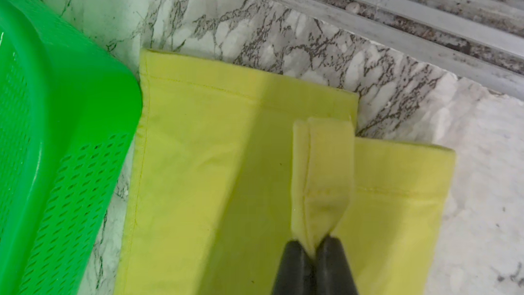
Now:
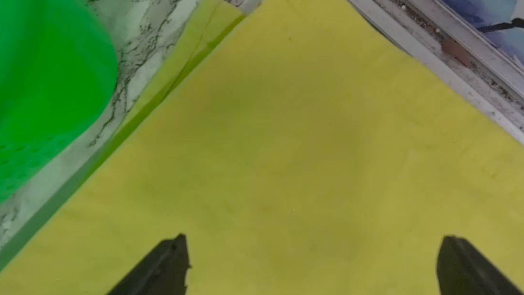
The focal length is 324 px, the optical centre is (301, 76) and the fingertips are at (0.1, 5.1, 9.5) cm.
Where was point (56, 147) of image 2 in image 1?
[123, 140]
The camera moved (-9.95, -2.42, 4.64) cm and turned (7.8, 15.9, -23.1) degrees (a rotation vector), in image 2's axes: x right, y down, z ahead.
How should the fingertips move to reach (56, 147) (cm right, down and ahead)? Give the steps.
In image 1: (123, 140)
Lens distortion: small
With the camera's turn undone = (123, 140) rotated by (-7.8, -15.9, 23.1) degrees = (-50, 90)
Shift in x = -50 - 56 = -106 px
Pixels from centre = -50 - 301 = -351 px
Depth = (focal length * move right - pixels from centre * move ahead) / shift = (324 * (-9.95) - (-351) * 4.64) / (-106) = (-3223.8 - (-1628.64)) / (-106) = -1595.16 / (-106) = 15.0 cm
Right of the camera: about -11.4 cm
Down from the camera: about 3.1 cm
From the fingertips = (right, down, depth) - fingertips = (-11.4, 3.1, 15.0) - (0.1, 5.1, 9.5) = (-11.5, -2.0, 5.5) cm
Between the fingers? no
